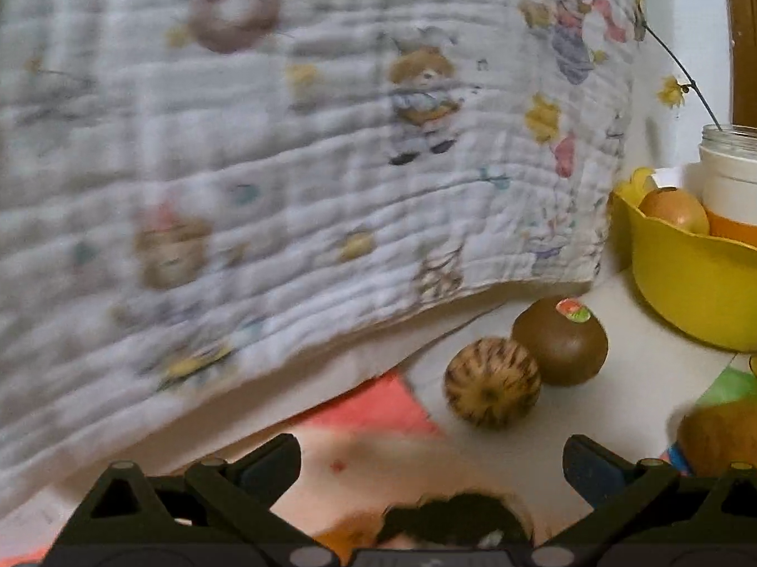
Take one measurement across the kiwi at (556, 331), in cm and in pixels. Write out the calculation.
True span ≈ 5.9 cm
Edges: (536, 302), (590, 379)
Apparent span = √((590 - 536)² + (379 - 302)²) = 94 px
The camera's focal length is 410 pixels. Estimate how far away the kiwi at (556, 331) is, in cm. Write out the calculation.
Distance = focal length · true span / apparent span = 410 · 5.9 / 94 = 25.7 cm
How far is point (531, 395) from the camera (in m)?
0.212
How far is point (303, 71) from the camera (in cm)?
12.6
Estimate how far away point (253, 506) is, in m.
0.074
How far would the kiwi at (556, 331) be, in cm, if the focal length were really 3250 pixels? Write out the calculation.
Distance = focal length · true span / apparent span = 3250 · 5.9 / 94 = 204.0 cm
